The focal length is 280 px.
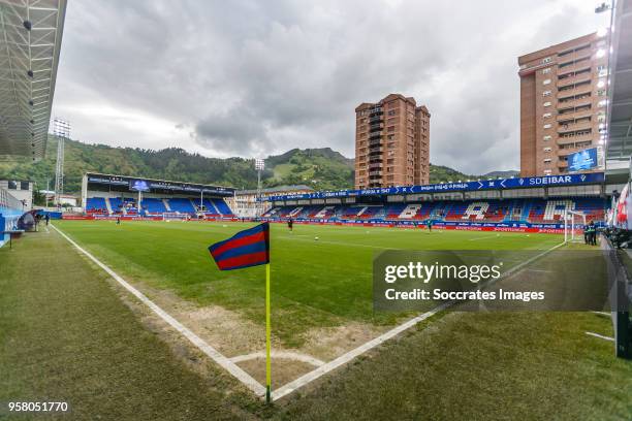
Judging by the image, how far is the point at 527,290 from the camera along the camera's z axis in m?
7.91

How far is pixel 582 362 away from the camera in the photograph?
3.96m

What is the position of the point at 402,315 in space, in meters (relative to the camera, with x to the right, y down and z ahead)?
(1.81, 2.20, 5.93)

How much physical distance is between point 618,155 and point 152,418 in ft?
136

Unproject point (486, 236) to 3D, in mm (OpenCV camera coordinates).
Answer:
(16932, 2609, 27938)

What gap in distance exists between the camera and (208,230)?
31141 millimetres

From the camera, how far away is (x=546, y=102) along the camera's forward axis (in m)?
69.6

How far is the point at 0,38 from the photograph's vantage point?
14523mm

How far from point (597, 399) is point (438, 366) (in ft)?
5.25

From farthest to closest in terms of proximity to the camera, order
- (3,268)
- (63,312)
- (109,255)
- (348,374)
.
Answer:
(109,255) > (3,268) > (63,312) > (348,374)

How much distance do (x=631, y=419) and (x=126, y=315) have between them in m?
7.49

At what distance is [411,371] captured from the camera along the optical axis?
3.62 meters

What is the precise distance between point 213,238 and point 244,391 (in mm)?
19543

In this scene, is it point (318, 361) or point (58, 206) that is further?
point (58, 206)

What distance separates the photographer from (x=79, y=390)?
3201 mm

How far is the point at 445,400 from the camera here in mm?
3039

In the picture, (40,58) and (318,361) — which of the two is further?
(40,58)

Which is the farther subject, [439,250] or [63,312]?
[439,250]

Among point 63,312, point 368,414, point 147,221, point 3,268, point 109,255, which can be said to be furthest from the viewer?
point 147,221

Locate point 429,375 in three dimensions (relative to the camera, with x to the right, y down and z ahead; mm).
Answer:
(1425, 2076, 3555)

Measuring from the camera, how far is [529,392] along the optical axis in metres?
3.22

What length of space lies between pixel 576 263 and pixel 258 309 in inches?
559

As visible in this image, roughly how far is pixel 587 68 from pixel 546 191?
43151 millimetres
